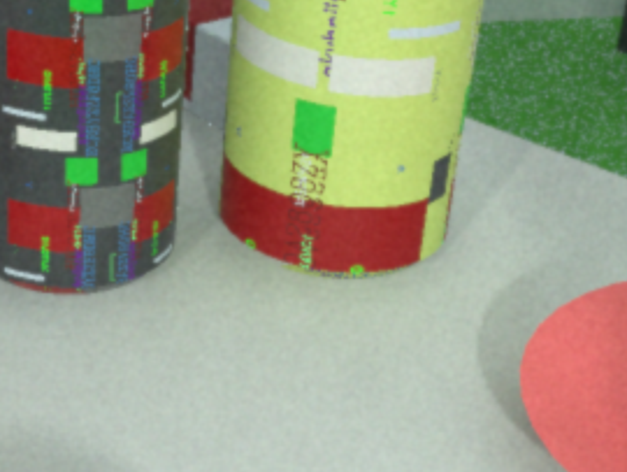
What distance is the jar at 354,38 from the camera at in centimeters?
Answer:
51.1
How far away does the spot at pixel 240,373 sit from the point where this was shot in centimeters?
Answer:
50.3
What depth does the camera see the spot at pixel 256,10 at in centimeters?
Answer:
52.5
